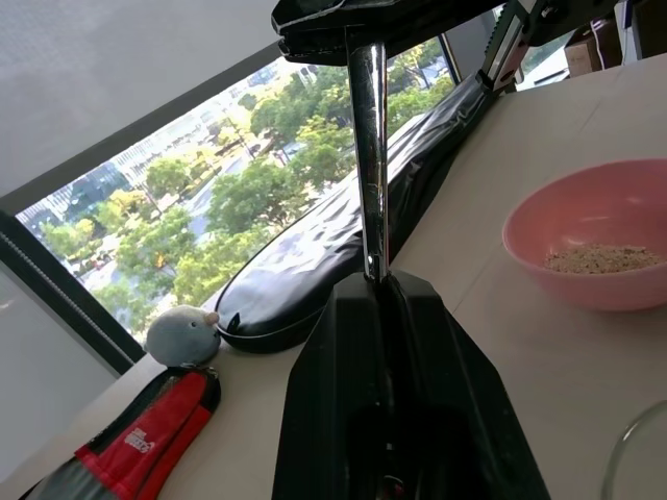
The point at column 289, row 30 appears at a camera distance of 106 millimeters.
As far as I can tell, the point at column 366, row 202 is 89 millimeters from the camera.
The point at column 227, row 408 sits 385 millimeters from the camera.
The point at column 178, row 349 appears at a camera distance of 461 millimeters.
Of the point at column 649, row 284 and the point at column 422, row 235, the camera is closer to the point at column 649, row 284.
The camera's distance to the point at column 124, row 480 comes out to 337 millimeters.
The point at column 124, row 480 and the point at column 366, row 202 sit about 372 millimeters from each other.
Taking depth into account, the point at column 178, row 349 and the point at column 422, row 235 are 297 millimeters apart.
